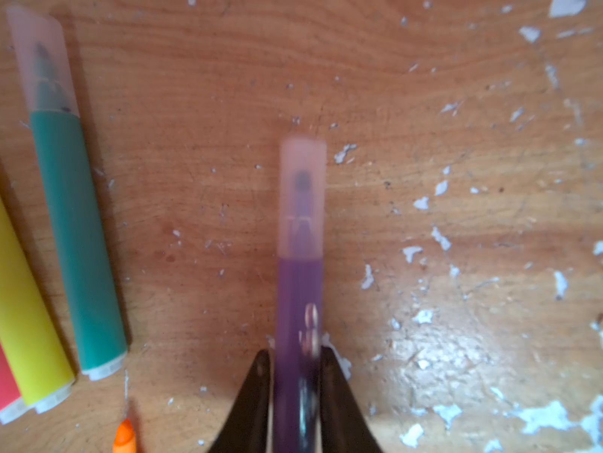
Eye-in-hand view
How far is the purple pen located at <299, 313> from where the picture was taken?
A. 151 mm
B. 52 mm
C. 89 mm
C
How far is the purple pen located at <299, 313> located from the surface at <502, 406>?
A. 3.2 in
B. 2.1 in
A
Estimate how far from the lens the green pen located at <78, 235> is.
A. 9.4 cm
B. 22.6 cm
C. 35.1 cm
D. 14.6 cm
A
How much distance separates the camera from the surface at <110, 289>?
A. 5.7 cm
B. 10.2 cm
B
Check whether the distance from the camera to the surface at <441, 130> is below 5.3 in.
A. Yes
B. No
A
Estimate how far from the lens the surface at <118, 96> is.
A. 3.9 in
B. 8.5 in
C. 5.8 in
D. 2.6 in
A
